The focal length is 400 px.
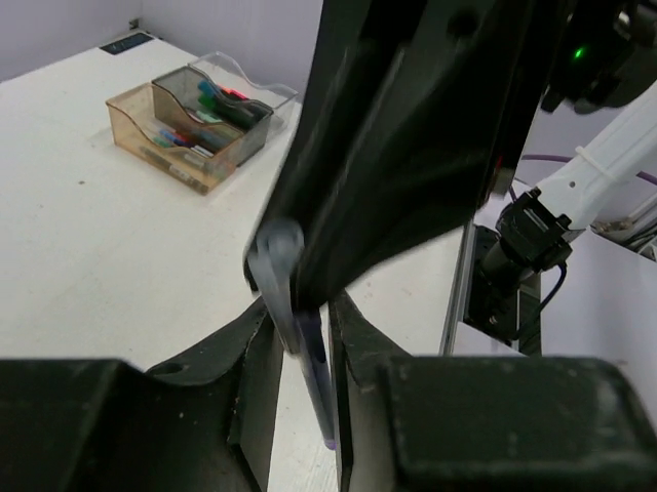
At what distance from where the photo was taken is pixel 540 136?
71.2 centimetres

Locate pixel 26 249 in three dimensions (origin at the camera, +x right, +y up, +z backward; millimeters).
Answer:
(-308, 0, -416)

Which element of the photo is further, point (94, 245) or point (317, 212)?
point (94, 245)

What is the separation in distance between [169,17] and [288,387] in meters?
0.765

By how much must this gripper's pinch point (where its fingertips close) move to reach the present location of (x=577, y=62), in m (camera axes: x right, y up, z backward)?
(0.139, 0.115, -0.058)

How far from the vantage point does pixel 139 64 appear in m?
0.695

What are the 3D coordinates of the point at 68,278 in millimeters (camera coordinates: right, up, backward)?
(-258, -29, -409)

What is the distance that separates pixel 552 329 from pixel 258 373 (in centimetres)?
57.4

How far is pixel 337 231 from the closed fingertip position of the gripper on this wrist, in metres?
0.058

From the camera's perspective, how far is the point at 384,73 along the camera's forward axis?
0.110 meters

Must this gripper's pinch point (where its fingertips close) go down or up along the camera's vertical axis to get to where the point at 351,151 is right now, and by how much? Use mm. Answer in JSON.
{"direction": "up", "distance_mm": 41}

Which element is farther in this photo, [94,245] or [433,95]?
[94,245]

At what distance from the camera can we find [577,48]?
0.206 metres

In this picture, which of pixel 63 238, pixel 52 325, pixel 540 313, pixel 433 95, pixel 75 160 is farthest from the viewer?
pixel 540 313

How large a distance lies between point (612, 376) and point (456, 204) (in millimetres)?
101

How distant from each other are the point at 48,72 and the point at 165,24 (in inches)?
11.12

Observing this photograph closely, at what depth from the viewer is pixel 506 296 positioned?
555 mm

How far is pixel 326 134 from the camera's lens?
0.104 m

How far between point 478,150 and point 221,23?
0.793 metres

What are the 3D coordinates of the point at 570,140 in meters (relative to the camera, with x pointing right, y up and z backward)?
(0.438, 0.191, -0.700)

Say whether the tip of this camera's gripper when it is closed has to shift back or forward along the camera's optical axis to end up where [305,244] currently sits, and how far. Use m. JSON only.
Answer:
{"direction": "back", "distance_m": 0.051}

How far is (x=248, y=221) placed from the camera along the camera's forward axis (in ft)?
1.724

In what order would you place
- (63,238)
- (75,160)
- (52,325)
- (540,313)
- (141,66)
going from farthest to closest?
(141,66)
(540,313)
(75,160)
(63,238)
(52,325)

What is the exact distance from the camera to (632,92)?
0.218 meters

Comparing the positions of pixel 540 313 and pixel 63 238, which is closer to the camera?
pixel 63 238

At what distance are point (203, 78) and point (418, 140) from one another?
2.014ft

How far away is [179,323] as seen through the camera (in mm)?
411
